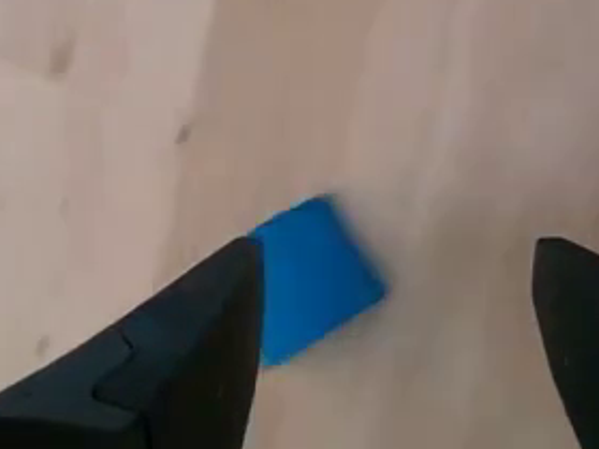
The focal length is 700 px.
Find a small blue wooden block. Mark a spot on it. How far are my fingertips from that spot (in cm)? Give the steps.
Where the fingertips would meet: at (394, 278), depth ~ 11.0 cm
Small blue wooden block: at (314, 276), depth ~ 16.1 cm
Ahead = object depth - fingertip depth = 16.1 - 11.0 = 5.1 cm
Right of the fingertips ~ -1.4 cm
Down from the fingertips ~ 0.8 cm
Distance = sqrt(ahead**2 + right**2 + down**2) = sqrt(5.1**2 + (-1.4)**2 + 0.8**2) = 5.3 cm
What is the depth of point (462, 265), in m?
0.164
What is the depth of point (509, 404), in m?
0.160
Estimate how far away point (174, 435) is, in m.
0.068
